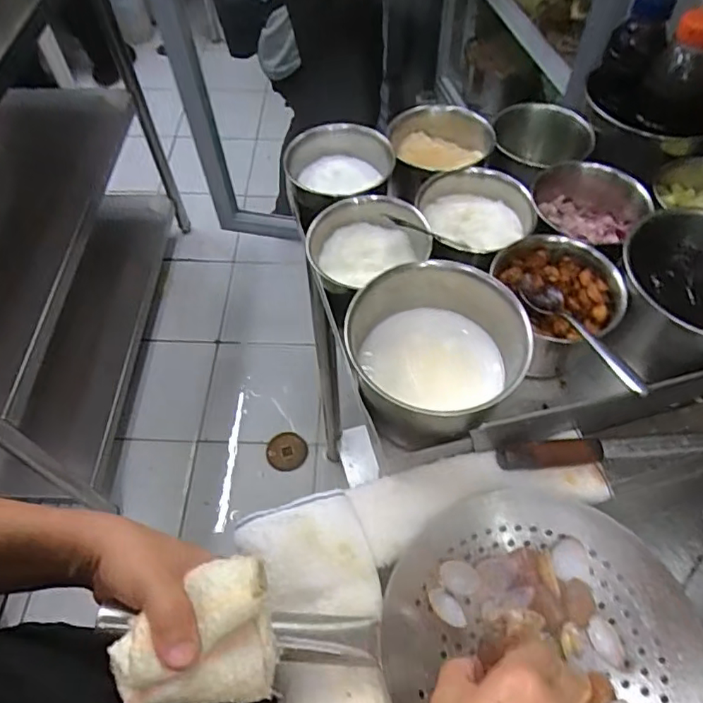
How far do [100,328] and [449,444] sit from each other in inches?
58.65

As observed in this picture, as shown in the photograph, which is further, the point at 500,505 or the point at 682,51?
the point at 682,51

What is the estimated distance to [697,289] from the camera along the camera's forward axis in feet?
1.84

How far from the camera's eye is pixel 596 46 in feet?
2.50

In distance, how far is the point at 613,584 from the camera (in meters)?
0.46

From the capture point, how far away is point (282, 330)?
1.75 meters

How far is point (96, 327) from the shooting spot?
1.71 m

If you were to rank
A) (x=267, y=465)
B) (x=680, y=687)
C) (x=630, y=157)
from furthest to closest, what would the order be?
1. (x=267, y=465)
2. (x=630, y=157)
3. (x=680, y=687)

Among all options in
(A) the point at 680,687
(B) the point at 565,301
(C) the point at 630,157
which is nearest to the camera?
(A) the point at 680,687

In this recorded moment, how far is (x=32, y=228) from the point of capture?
139.9 centimetres

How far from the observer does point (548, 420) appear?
0.50 metres

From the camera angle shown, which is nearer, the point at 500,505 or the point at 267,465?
the point at 500,505

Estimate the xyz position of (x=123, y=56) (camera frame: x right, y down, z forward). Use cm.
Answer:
(-52.2, -67.3, 127.4)

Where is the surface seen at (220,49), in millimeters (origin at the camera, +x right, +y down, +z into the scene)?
(-432, -995, 1839)

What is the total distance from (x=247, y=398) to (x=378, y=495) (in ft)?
3.32

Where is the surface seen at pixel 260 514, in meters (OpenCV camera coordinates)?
(-0.080, 0.143, 0.489)

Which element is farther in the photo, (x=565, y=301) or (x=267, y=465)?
(x=267, y=465)

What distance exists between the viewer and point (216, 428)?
139.0cm

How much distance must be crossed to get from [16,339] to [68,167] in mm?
564

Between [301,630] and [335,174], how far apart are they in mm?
477

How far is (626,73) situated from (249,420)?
111.6cm

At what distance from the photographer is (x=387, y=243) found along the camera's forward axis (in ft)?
2.02

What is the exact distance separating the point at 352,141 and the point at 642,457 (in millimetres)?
464
